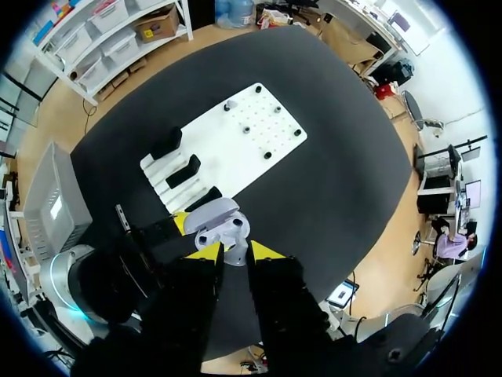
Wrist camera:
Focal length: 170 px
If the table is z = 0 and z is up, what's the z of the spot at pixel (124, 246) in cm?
14.9 cm

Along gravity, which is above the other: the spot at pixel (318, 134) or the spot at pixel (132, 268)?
the spot at pixel (132, 268)

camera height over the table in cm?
29.1 cm

